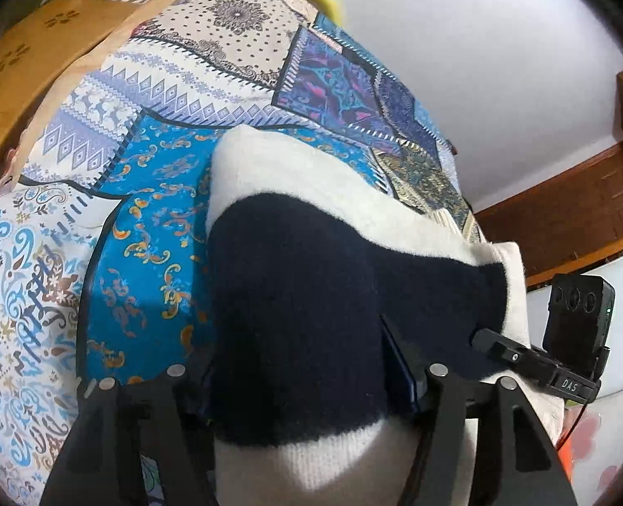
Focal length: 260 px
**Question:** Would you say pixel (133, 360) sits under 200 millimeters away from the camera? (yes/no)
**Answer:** yes

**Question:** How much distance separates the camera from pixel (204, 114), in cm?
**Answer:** Looks like 23.0 centimeters.

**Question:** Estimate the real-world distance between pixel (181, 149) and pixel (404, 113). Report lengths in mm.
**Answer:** I get 487 millimeters.

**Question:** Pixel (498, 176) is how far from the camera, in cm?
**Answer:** Approximately 170.1 centimeters.

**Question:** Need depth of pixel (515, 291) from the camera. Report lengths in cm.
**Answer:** 13.4 centimeters from the camera.

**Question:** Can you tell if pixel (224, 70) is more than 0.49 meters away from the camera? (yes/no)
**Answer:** no

